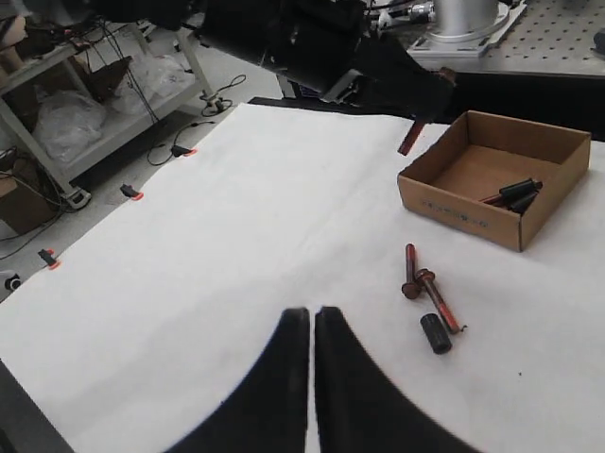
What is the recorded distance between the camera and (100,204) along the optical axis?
7.827 feet

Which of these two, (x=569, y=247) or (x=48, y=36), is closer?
(x=569, y=247)

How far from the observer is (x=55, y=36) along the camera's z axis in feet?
6.99

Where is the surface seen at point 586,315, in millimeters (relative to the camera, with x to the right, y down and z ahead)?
(240, 95, 402)

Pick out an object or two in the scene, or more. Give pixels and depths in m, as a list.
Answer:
- bolts (429, 290): 0.456 m

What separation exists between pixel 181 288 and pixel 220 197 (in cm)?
17.5

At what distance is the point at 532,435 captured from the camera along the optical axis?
13.66 inches

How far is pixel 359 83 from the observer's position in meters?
0.37

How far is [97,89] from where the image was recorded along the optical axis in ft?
9.09

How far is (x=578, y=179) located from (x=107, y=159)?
8.913ft

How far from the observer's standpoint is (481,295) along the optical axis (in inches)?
17.60

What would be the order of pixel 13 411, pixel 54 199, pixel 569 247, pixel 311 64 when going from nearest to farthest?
pixel 311 64 → pixel 569 247 → pixel 13 411 → pixel 54 199

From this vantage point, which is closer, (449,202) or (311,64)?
(311,64)

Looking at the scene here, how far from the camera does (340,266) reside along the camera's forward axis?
0.53m

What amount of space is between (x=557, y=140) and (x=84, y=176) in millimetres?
2663

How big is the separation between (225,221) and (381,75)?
36.8cm

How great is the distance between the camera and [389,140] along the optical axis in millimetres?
686

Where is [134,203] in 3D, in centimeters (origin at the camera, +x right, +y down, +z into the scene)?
(-29.0, -0.4, 78.3)
